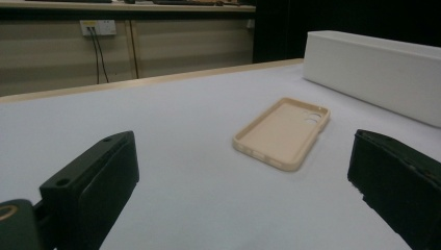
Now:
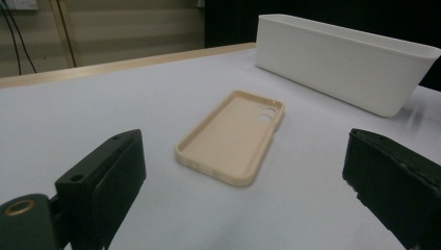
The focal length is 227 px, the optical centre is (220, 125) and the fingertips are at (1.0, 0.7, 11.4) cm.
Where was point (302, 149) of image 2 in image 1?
[345, 148]
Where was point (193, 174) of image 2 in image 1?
[247, 158]
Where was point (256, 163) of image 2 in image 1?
[302, 153]
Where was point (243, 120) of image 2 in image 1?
[291, 122]
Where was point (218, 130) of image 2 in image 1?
[269, 128]
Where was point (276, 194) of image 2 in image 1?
[319, 180]
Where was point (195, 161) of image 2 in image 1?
[249, 148]
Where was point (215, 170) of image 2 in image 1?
[267, 155]
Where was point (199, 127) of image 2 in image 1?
[253, 123]
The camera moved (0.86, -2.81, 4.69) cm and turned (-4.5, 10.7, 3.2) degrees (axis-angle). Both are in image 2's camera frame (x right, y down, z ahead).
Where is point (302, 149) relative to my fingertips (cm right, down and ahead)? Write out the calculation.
Same point in image 1: (345, 148)
Lens distortion: small
With the camera's turn undone = (345, 148) rotated by (4.5, -10.7, -3.2) degrees = (295, 124)
Shift in y = 124 - 149 = -25 px
Pixels from centre = 124 - 125 = -1 px
Depth = (focal length * move down - pixels from centre * move ahead) / shift = (227 * (-2.81) - (-1) * 4.69) / (-25) = (-637.87 - (-4.69)) / (-25) = -633.18 / (-25) = 25.3 cm
Right of the camera = (x - centre x) * depth / focal length = (302 - 220) * 25.3 / 227 = 9.1 cm
Down from the camera = (y - centre y) * depth / focal length = (149 - 125) * 25.3 / 227 = 2.7 cm
Offset = (right, down, depth) - fingertips = (9.1, 2.7, 25.3) - (1.0, 0.7, 11.4) = (8.1, 2.0, 13.9) cm
Would the fingertips close on that exact spot? no
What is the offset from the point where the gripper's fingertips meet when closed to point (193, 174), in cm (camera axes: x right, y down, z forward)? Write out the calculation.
Same point in image 1: (247, 158)
Lens distortion: small
With the camera's turn undone = (247, 158) rotated by (4.5, -10.7, -3.2) degrees = (206, 139)
Shift in y = 139 - 174 = -35 px
Pixels from centre = 139 - 125 = 14 px
Depth = (focal length * move down - pixels from centre * move ahead) / shift = (227 * (-2.81) - 14 * 4.69) / (-35) = (-637.87 - 65.66) / (-35) = -703.53 / (-35) = 20.1 cm
Right of the camera = (x - centre x) * depth / focal length = (193 - 220) * 20.1 / 227 = -2.4 cm
Down from the camera = (y - centre y) * depth / focal length = (174 - 125) * 20.1 / 227 = 4.3 cm
Offset = (right, down, depth) - fingertips = (-2.4, 4.3, 20.1) - (1.0, 0.7, 11.4) = (-3.4, 3.6, 8.7) cm
Would the fingertips close on that exact spot? no
